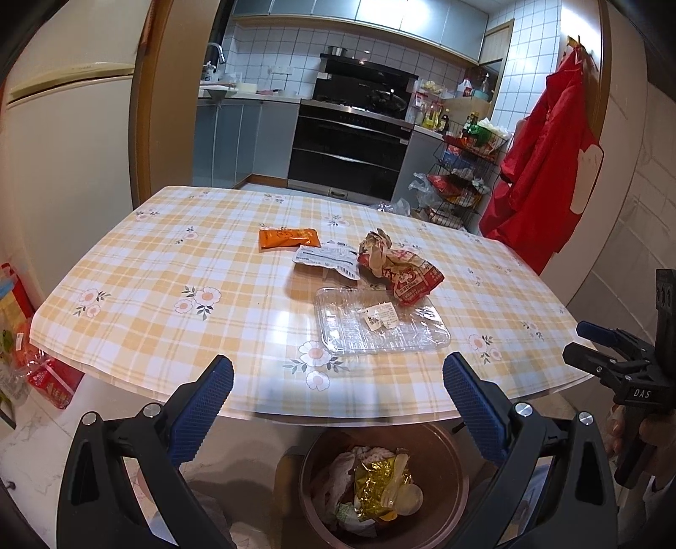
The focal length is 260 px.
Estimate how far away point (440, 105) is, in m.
1.884
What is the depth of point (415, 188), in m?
1.557
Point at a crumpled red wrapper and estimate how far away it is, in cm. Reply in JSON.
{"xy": [402, 265], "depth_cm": 38.8}
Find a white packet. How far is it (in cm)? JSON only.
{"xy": [327, 260], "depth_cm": 41.2}
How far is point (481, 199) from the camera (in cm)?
142.1
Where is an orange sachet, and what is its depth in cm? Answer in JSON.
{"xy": [288, 238], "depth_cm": 47.3}
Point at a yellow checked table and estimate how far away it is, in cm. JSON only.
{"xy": [168, 295], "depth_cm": 31.6}
